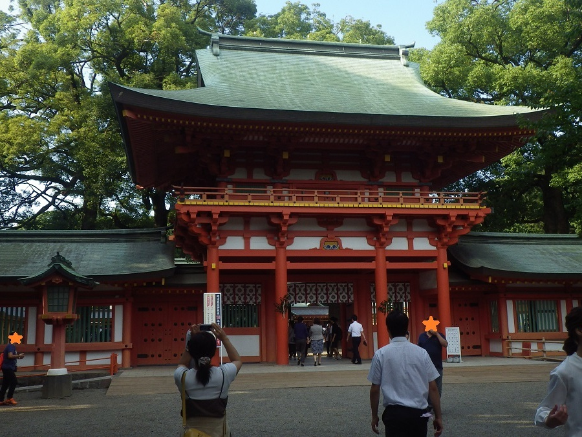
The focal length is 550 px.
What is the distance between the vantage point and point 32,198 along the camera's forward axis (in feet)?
98.4

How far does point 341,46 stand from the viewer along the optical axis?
23984 mm

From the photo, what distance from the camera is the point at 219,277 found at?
1834cm

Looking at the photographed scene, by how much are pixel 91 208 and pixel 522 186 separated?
2262 cm

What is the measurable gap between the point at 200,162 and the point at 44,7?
2402cm

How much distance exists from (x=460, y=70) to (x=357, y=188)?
47.9ft

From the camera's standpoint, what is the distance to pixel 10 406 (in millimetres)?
11531

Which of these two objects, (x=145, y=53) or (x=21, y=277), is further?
(x=145, y=53)

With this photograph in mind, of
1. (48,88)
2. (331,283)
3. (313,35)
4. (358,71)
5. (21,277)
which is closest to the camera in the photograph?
(21,277)

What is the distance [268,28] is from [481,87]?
17133 millimetres

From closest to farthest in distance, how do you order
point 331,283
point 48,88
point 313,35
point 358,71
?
point 331,283, point 358,71, point 48,88, point 313,35

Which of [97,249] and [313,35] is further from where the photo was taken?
[313,35]

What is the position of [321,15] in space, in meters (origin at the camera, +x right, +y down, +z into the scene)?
(2.41, -15.85, 43.34)

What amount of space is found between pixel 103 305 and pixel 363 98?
447 inches

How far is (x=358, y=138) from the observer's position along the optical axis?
696 inches

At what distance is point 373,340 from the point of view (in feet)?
62.7

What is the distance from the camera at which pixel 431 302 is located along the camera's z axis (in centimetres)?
1973

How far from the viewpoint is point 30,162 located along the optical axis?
94.6 feet

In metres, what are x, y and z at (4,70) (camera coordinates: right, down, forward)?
(-15.11, -7.78, 29.22)

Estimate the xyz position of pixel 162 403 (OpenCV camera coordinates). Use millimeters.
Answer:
(-2581, 3718, 11125)

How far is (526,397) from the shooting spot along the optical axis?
35.9 feet

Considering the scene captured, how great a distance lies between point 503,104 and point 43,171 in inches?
950

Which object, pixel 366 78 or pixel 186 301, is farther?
pixel 366 78
